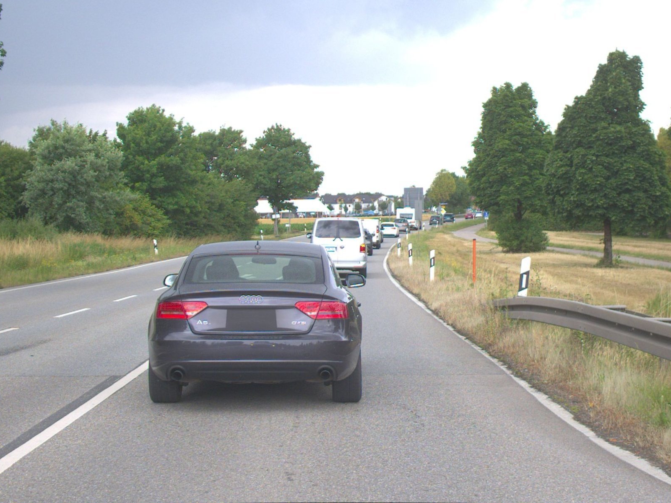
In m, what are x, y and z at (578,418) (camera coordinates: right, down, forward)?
(1.95, 1.33, 11.51)

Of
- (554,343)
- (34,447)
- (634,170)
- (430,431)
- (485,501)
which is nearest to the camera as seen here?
(485,501)

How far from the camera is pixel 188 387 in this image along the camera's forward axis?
450 inches

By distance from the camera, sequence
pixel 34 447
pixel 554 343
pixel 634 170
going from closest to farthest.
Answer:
pixel 34 447, pixel 554 343, pixel 634 170

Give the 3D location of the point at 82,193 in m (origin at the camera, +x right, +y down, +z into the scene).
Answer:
(-13.23, -2.98, 75.14)

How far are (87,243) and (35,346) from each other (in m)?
44.3

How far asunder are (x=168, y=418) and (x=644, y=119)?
59.4 meters

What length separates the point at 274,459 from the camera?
31.3 ft

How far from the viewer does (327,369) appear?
1116 centimetres

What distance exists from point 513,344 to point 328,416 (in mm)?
6612

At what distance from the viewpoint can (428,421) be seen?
37.5 ft

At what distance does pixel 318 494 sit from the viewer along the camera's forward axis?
8.24m

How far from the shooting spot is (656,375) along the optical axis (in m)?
12.7

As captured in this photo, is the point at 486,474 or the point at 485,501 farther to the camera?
the point at 486,474

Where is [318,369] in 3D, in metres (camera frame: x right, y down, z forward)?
(-0.14, 0.91, 11.19)

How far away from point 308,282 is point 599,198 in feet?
187

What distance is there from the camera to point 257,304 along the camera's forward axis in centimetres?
1117

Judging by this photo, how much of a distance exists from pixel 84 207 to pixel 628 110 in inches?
1103

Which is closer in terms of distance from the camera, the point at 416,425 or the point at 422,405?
the point at 416,425

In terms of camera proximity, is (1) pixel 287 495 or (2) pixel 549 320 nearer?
(1) pixel 287 495

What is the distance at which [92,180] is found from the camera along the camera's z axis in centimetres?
7444

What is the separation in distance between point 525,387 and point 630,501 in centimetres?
569

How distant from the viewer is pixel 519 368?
15478 mm
